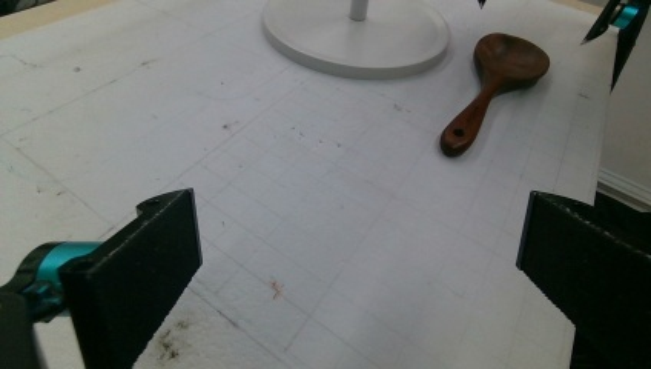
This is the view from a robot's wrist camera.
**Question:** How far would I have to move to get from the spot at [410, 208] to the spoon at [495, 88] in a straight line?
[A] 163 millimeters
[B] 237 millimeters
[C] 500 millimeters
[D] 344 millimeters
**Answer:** A

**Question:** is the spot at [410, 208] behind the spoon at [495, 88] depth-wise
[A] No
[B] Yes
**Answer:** A

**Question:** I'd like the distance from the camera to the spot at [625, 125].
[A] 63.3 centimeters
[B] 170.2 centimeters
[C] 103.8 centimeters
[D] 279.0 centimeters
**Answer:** C

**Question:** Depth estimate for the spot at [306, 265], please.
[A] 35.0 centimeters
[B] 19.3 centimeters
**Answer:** B

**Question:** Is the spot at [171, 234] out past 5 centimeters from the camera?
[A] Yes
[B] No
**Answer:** A

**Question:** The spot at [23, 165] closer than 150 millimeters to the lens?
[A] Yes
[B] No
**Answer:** B

